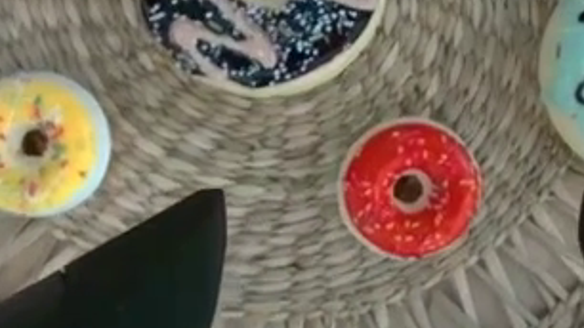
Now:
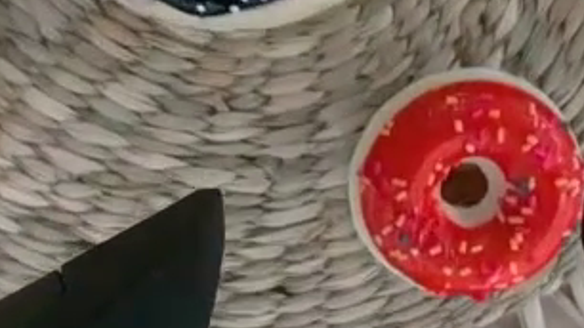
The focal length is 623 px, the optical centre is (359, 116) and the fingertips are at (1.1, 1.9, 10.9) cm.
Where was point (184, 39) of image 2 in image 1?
[235, 104]
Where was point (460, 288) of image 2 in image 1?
[406, 250]
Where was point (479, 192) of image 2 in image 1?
[418, 194]
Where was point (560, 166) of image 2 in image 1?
[461, 172]
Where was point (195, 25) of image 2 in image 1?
[246, 94]
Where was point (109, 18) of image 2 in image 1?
[190, 92]
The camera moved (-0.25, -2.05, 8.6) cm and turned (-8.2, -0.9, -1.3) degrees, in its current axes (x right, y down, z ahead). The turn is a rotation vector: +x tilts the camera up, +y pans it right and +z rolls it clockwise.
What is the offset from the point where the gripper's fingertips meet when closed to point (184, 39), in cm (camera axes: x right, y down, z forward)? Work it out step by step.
Same point in image 1: (235, 104)
Lens distortion: small
With the camera's turn undone = (235, 104) rotated by (8.2, 0.9, 1.3) degrees = (245, 11)
Disparity in x = 245 - 184 = 61 px
Pixels from centre = 245 - 359 = -114 px
Depth = (focal length × move right - pixels from centre × move ahead) / disparity = (623 × (-0.25) - (-114) × 8.6) / 61 = (-155.75 - (-980.4)) / 61 = 824.65 / 61 = 13.5 cm
Right of the camera = (x - centre x) × depth / focal length = (184 - 359) × 13.5 / 623 = -3.8 cm
Down from the camera = (y - centre y) × depth / focal length = (39 - 116) × 13.5 / 623 = -1.7 cm
Offset = (right, down, depth) - fingertips = (-3.8, -1.7, 13.5) - (1.1, 1.9, 10.9) = (-4.9, -3.6, 2.6) cm
Between the fingers? no
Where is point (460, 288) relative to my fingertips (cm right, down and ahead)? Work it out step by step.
Same point in image 1: (406, 250)
Lens distortion: small
With the camera's turn undone = (406, 250) rotated by (8.2, 0.9, 1.3) degrees = (413, 160)
Disparity in y = 160 - 288 = -128 px
Pixels from centre = 160 - 116 = 44 px
Depth = (focal length × move down - pixels from centre × move ahead) / disparity = (623 × (-2.05) - 44 × 8.6) / (-128) = (-1277.15 - 378.4) / (-128) = -1655.55 / (-128) = 12.9 cm
Right of the camera = (x - centre x) × depth / focal length = (460 - 359) × 12.9 / 623 = 2.1 cm
Down from the camera = (y - centre y) × depth / focal length = (288 - 116) × 12.9 / 623 = 3.6 cm
Offset = (right, down, depth) - fingertips = (2.1, 3.6, 12.9) - (1.1, 1.9, 10.9) = (1.0, 1.7, 2.0) cm
Between the fingers? no
